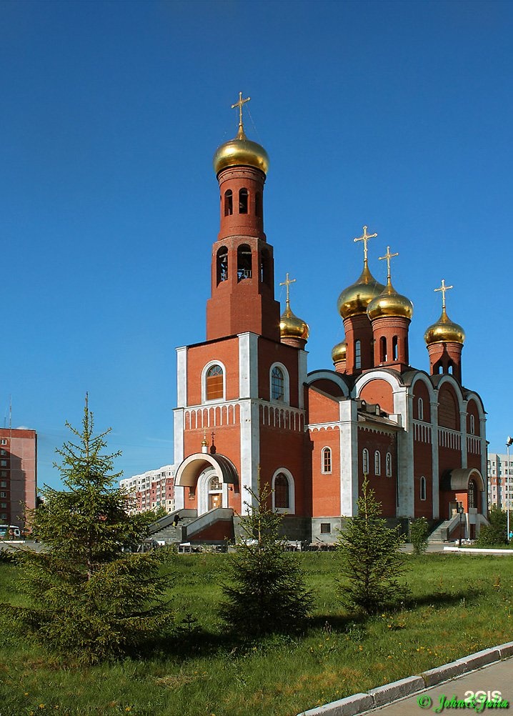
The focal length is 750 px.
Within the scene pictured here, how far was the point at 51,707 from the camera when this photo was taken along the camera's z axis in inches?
250

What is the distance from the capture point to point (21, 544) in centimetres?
862

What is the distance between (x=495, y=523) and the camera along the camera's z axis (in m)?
35.5

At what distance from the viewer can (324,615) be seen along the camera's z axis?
1099cm

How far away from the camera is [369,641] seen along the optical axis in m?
9.03

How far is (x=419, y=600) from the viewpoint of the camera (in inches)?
493

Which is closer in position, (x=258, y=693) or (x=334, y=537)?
(x=258, y=693)

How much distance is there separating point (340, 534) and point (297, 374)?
20850 millimetres

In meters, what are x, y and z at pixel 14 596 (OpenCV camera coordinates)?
(-4.16, 4.10, 12.96)

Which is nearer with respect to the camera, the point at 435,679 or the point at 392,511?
the point at 435,679

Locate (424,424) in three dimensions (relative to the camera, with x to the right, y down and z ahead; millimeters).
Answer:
(8480, 3345, 38125)

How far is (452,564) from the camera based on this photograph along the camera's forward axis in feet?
65.2

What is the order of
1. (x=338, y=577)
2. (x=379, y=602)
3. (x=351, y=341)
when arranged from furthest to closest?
1. (x=351, y=341)
2. (x=338, y=577)
3. (x=379, y=602)

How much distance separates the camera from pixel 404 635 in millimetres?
9273

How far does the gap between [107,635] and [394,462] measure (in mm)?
29319

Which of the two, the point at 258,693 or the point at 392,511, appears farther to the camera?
the point at 392,511

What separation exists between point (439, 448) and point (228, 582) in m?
26.1

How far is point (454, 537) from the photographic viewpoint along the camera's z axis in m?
38.0

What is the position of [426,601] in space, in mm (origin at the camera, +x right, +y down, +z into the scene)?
(2821, 4027, 12469)

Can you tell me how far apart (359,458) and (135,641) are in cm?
2524

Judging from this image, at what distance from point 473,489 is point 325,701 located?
119 feet

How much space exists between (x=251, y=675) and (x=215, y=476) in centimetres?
2311

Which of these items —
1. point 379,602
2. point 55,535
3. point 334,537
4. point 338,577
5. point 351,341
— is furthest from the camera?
point 351,341
